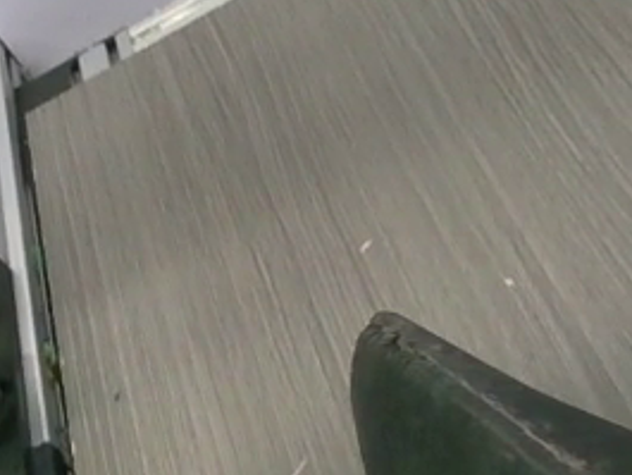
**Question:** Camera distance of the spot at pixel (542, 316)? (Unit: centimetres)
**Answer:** 45.1 cm.

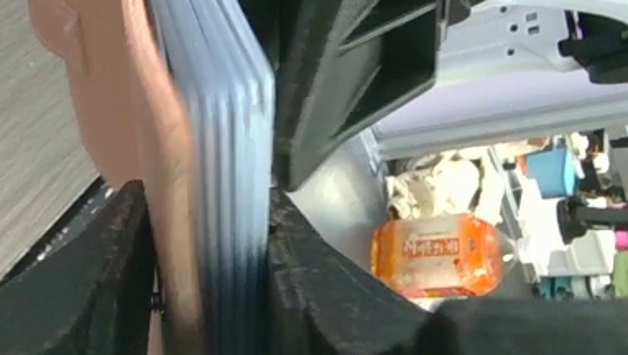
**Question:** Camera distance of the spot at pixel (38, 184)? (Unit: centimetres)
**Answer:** 51.2 cm.

